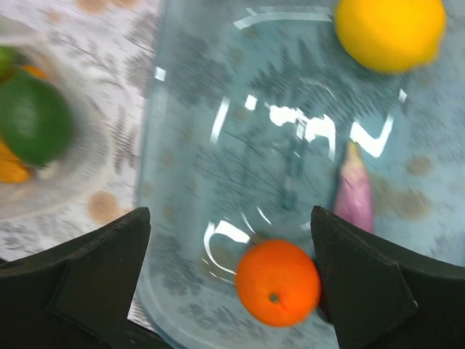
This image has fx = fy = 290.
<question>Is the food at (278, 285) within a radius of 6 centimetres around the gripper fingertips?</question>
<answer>No.</answer>
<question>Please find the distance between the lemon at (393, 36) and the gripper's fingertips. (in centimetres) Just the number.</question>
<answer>18.7</answer>
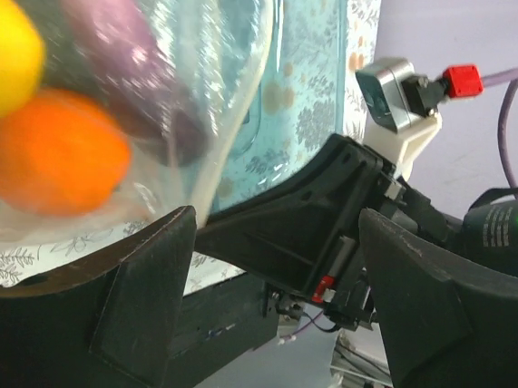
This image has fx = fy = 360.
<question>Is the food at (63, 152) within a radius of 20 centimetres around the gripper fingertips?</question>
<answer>Yes.</answer>
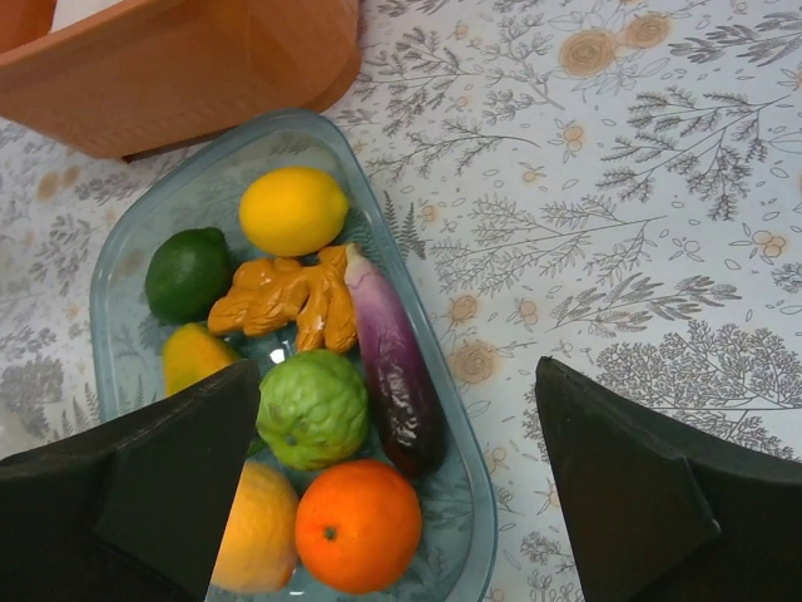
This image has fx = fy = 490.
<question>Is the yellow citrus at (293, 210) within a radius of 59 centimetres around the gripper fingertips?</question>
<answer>Yes.</answer>
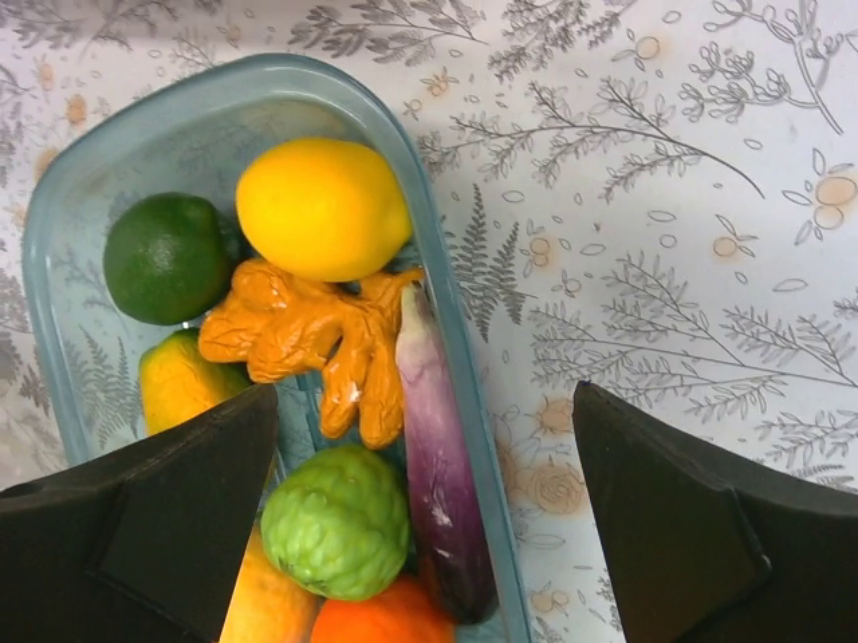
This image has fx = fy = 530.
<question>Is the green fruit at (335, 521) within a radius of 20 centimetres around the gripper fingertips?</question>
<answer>Yes.</answer>
